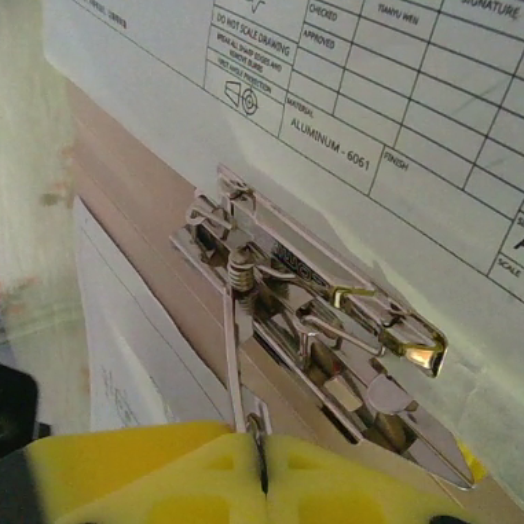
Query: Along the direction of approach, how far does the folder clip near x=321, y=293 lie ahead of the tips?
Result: 0.8 inches
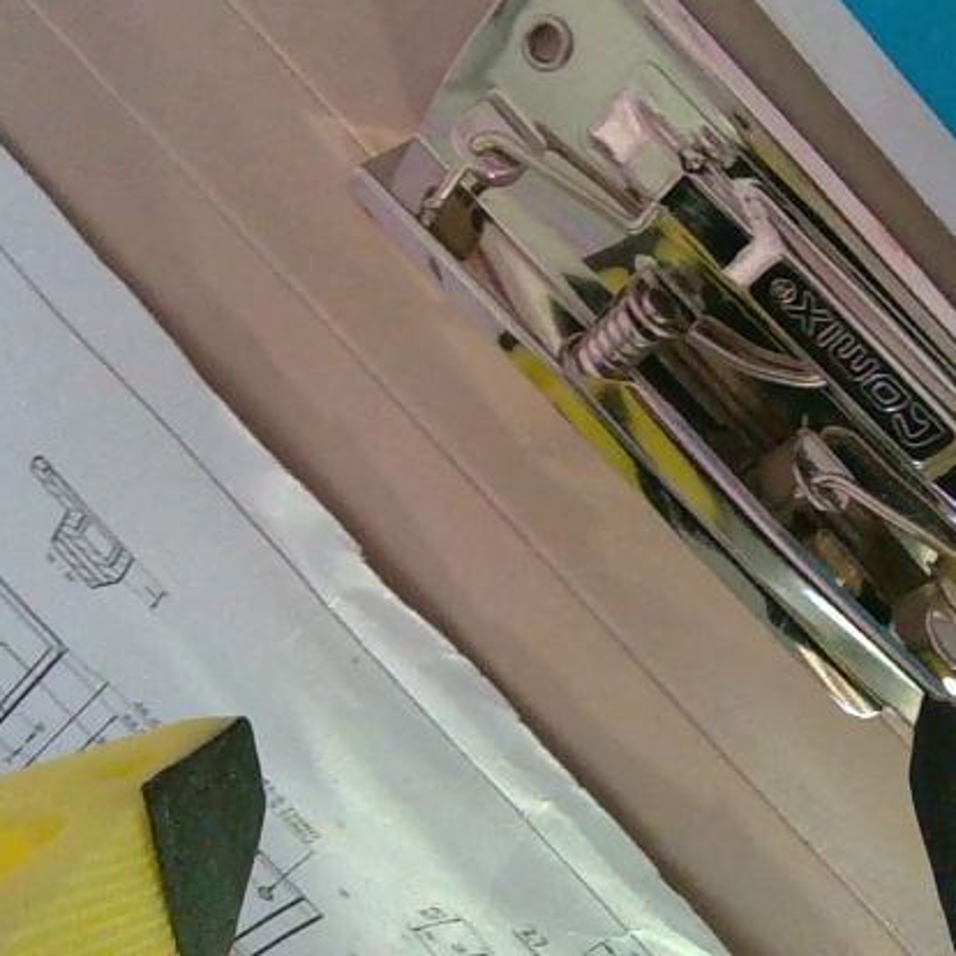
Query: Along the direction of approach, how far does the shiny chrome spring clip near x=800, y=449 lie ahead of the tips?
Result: 0.6 inches
